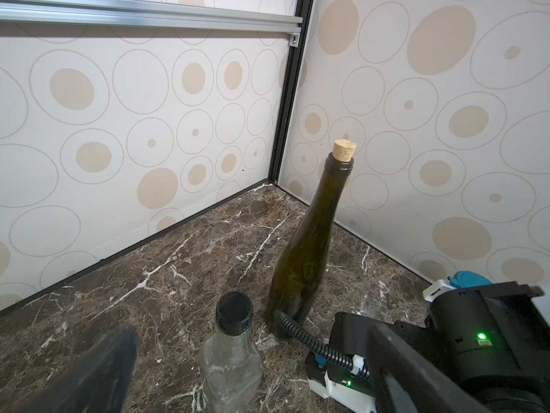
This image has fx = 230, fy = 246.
Input: I need the width of the black cap. [cm]
Output: Around 2.7 centimeters across.
Input: How far do you reckon the black cap @ 235,306 is from the dark green corked wine bottle @ 301,262? [cm]
Output: approx 16.6 centimeters
Input: Distance of the cork from the lens? [cm]
Output: I'd say 23.7 centimeters.
